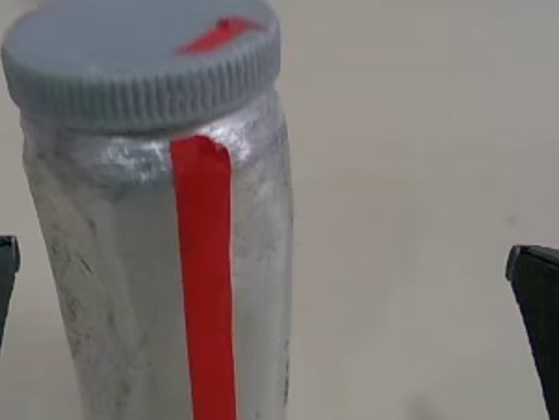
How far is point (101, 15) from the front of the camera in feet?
0.44

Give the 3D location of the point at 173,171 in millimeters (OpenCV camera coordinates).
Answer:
(-18, -6, 121)

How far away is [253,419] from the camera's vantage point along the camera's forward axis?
158 millimetres

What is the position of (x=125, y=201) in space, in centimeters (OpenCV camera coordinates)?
(-2.6, -0.1, 12.2)

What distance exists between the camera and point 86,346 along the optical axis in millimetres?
145

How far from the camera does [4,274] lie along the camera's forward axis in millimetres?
94

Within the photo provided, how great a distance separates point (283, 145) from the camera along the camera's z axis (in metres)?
0.14

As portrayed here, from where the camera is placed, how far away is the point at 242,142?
4.93 inches

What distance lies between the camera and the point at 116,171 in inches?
4.72

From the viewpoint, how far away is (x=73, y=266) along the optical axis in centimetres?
13.4

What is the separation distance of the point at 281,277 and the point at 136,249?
35 millimetres

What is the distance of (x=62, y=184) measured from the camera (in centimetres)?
12.4

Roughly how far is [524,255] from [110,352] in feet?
0.27

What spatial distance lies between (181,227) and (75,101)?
0.03m

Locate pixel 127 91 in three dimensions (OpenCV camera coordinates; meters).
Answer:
(-0.024, -0.019, 0.114)

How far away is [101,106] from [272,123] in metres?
0.03
